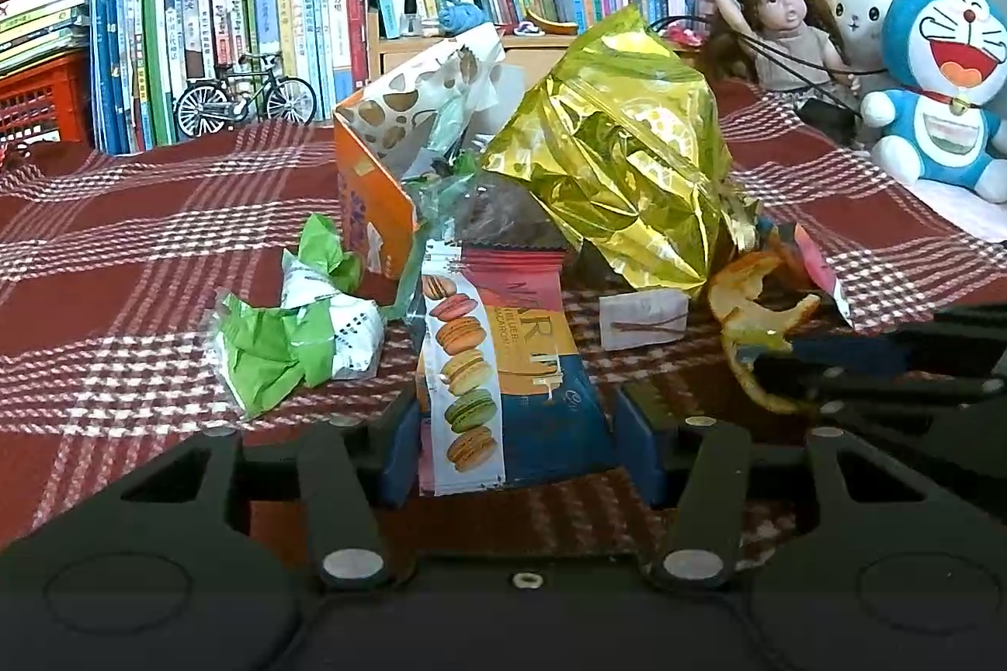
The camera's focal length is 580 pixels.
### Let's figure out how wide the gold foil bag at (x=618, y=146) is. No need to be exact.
5 inches.

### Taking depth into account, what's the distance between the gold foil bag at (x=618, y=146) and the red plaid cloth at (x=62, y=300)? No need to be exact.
14 inches.

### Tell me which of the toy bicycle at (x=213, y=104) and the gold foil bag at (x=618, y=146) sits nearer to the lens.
The gold foil bag.

